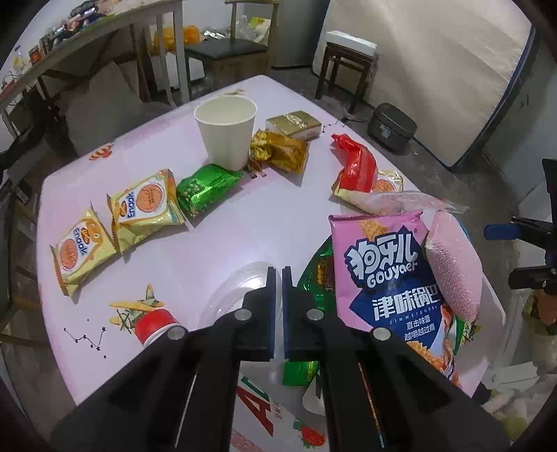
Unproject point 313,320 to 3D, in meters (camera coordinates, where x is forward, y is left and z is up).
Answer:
(0.075, -0.013, -0.038)

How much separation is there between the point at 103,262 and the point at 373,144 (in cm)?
129.6

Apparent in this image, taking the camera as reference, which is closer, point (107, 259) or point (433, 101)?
point (107, 259)

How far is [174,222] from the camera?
205 mm

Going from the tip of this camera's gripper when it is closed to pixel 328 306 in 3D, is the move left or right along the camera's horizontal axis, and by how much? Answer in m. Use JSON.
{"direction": "right", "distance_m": 0.045}

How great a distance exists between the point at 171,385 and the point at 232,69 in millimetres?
1551

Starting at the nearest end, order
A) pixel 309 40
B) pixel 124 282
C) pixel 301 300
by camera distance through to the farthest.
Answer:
pixel 301 300, pixel 124 282, pixel 309 40

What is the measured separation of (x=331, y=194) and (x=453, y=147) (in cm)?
143.9

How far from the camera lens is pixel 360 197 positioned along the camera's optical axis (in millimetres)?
231

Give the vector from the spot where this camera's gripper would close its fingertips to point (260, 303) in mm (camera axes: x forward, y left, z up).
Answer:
(-41, 8, -2)

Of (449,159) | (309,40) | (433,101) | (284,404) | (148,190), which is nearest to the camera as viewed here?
(284,404)

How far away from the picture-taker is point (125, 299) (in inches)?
6.65

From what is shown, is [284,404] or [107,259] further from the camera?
[107,259]

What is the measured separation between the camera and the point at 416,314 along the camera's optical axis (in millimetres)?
141

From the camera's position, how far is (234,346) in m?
0.061

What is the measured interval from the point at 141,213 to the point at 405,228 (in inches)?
10.40

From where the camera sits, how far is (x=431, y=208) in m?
0.182

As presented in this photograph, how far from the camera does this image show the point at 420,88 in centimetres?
98.5

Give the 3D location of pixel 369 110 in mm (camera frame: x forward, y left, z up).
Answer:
(1347, -670, 830)

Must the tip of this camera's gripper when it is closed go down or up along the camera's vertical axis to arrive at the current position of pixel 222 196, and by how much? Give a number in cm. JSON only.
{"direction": "up", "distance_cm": 6.4}

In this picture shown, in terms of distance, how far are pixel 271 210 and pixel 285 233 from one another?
0.108 feet

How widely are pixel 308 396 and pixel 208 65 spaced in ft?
3.755

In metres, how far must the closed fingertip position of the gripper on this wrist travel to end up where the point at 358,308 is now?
0.073

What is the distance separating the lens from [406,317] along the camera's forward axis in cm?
14.1

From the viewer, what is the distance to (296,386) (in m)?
0.151

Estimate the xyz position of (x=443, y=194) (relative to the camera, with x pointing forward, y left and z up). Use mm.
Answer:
(1009, -989, 161)

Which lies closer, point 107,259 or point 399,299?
point 399,299
